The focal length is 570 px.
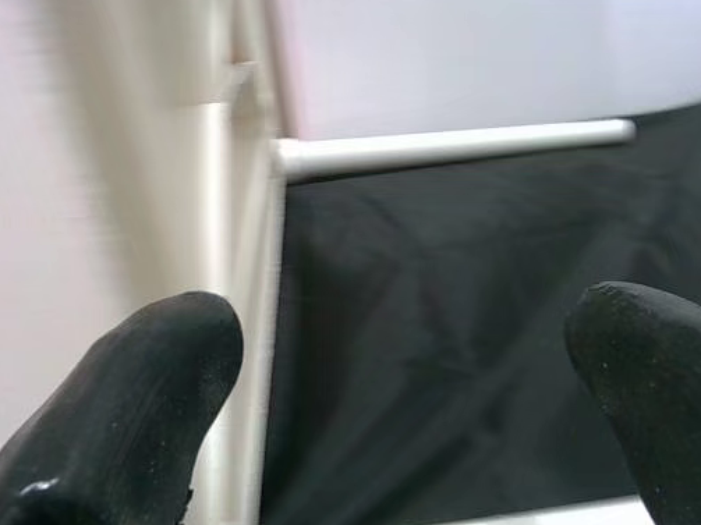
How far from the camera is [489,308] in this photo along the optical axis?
1.012 feet

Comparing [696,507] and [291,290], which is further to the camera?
[291,290]

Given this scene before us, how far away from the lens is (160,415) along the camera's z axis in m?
0.068

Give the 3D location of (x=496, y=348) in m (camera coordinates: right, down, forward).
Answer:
(0.069, 0.041, 0.266)

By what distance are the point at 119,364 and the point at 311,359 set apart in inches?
8.10

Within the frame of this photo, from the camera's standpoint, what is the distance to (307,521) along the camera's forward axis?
6.95 inches

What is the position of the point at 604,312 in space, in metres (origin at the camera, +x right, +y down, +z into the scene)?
(0.041, 0.008, 0.091)

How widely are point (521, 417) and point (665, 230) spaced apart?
27.7 centimetres

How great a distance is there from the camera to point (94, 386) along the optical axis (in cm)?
6.4

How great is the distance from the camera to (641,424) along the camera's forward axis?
0.258 ft

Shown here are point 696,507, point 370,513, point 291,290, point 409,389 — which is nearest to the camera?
point 696,507

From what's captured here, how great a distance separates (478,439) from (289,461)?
2.77 inches

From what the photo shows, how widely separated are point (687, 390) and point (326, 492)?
0.144 meters

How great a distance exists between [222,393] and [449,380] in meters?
0.169

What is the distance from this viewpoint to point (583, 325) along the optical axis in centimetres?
9.7

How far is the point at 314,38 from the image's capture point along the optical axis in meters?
0.650

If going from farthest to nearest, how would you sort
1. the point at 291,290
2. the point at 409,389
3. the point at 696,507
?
the point at 291,290 → the point at 409,389 → the point at 696,507

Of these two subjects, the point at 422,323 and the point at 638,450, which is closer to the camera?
the point at 638,450

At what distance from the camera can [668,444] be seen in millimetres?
72

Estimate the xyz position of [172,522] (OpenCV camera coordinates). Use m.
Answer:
(-0.023, 0.033, 0.072)

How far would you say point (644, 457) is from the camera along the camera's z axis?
78mm

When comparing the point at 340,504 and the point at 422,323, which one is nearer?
the point at 340,504

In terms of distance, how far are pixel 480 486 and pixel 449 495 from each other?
1.0 centimetres
